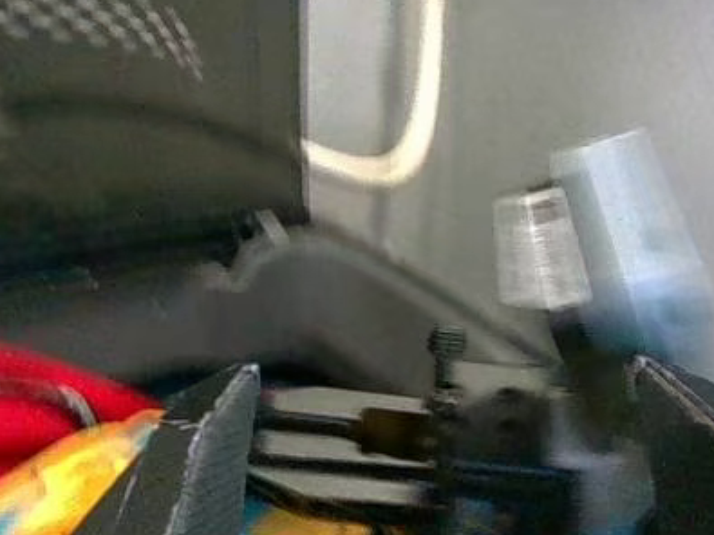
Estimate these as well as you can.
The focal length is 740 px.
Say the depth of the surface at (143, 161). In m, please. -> From the look of it, the surface at (143, 161) is 0.487 m from the camera.
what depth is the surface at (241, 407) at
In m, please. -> The surface at (241, 407) lies at roughly 0.102 m from the camera.
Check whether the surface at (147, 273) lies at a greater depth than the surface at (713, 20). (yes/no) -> no
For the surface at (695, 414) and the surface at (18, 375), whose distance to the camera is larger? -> Of the pair the surface at (695, 414) and the surface at (18, 375), the one farther out is the surface at (18, 375).
